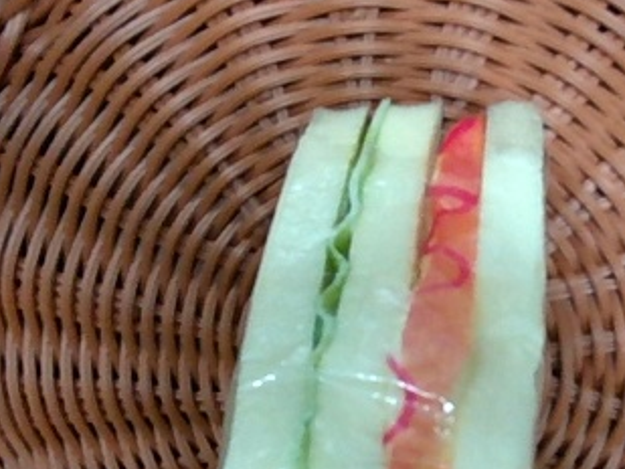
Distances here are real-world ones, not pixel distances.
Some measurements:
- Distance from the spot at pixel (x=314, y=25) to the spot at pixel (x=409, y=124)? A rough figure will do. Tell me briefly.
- They're about 39 millimetres apart.
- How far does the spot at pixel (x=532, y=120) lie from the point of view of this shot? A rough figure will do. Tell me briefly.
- I'd estimate 145 millimetres.
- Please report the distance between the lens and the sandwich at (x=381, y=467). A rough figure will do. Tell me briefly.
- Around 113 millimetres.
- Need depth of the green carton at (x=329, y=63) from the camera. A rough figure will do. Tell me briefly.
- This photo doesn't show any green carton.
